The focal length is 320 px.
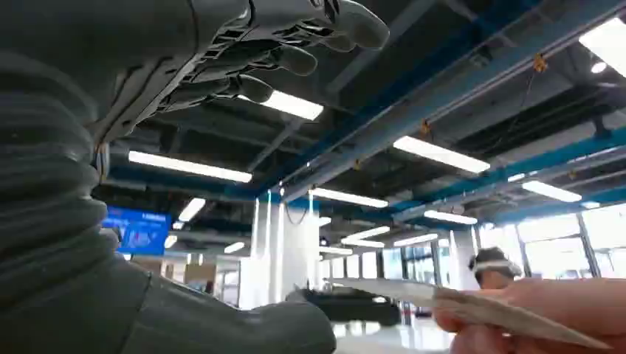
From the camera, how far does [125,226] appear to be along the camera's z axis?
5.012m
